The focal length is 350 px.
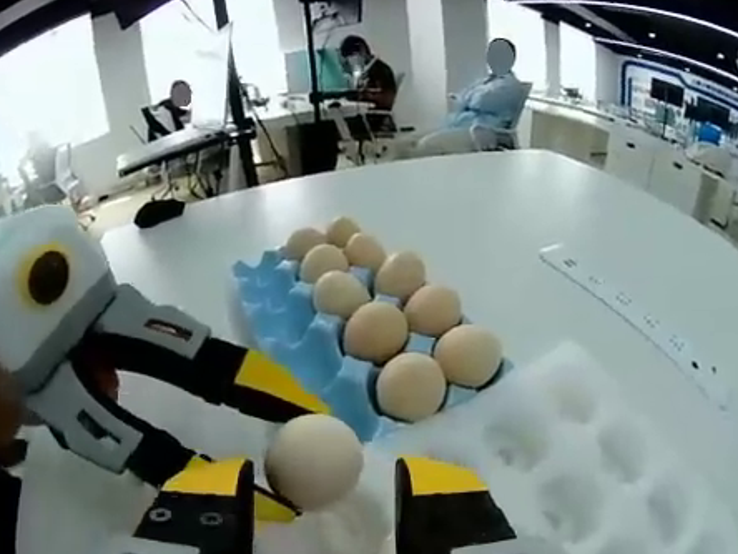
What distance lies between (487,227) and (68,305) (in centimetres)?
47.4

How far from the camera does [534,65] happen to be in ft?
15.738

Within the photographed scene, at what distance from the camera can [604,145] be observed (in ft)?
8.457

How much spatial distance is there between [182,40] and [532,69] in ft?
17.749

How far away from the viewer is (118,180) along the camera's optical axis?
3544 millimetres

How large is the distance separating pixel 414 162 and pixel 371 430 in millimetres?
693

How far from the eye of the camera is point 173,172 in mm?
2184

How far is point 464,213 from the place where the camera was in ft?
1.675

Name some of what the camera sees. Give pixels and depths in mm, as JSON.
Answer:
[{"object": "blue egg tray", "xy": [285, 323], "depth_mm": 267}, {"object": "white bench", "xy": [617, 242], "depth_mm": 441}, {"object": "white tray", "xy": [602, 468], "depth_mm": 144}]

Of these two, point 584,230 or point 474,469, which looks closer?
point 474,469

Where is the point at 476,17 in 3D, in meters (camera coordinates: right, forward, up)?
(1.483, 3.418, 3.293)

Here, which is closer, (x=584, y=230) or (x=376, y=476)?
(x=376, y=476)

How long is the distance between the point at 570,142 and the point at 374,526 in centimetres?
347.3

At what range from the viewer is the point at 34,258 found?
0.089 meters

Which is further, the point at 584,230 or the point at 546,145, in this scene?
the point at 546,145

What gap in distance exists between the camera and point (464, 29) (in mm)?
3433

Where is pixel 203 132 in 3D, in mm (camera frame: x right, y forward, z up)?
(-370, 696, 343)

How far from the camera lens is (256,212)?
1.793 ft
